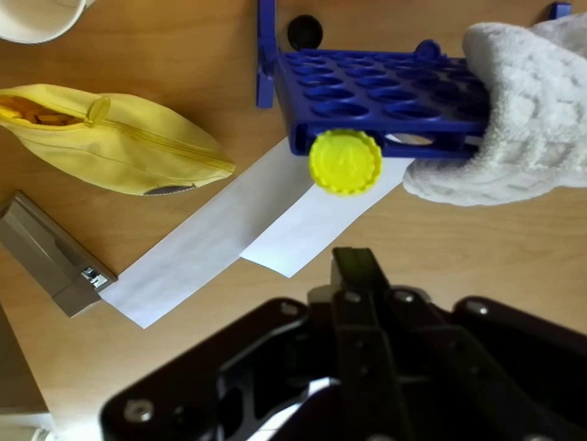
Input: What's nearer the camera in this picture, the point at (x=492, y=231) or the point at (x=243, y=381)?
(A) the point at (x=243, y=381)
(B) the point at (x=492, y=231)
Output: A
Input: Is the point at (x=108, y=383) further away from the camera than the point at (x=466, y=371)?
(A) No
(B) Yes
Output: B
Input: Please tell me the depth of the point at (x=439, y=278) as seen from the camera.
(A) 27.5 cm
(B) 112.2 cm
(C) 13.7 cm
(D) 55.6 cm
Output: D
Input: Is the point at (x=406, y=247) more remote from the camera than the point at (x=120, y=79)?
(A) Yes
(B) No
Output: A
Input: how far away is the point at (x=406, y=247) from the point at (x=243, y=381)
(A) 12.5 cm
(B) 23.8 cm
(C) 45.1 cm
(D) 85.6 cm
Output: C
